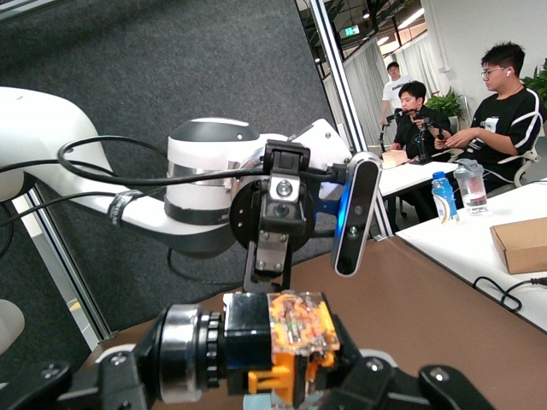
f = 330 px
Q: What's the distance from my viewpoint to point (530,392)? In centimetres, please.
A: roughly 51.6 centimeters
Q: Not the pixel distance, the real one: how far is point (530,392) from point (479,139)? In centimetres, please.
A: roughly 216.4 centimeters
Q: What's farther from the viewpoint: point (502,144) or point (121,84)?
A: point (502,144)
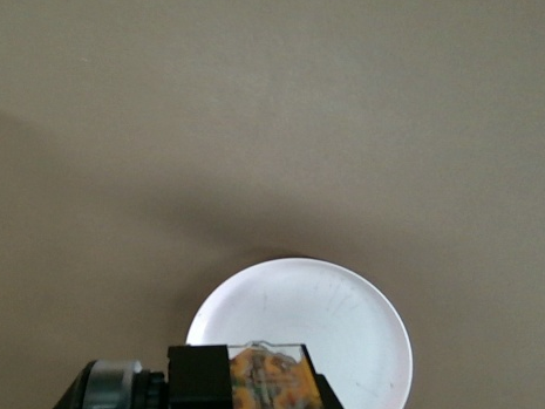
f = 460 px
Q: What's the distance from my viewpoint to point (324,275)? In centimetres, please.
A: roughly 37.3 centimeters
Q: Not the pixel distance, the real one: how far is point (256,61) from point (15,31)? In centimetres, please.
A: roughly 19.8 centimeters
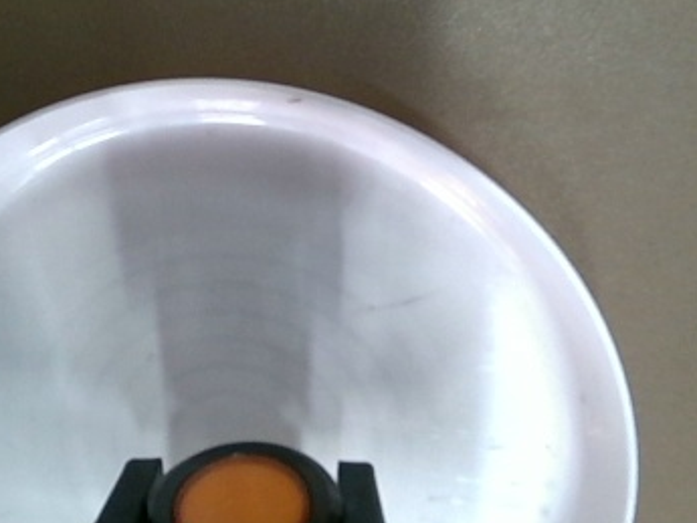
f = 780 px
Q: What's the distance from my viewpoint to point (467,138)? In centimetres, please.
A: roughly 17.5 centimeters
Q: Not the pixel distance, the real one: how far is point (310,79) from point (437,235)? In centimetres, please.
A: roughly 4.4 centimeters
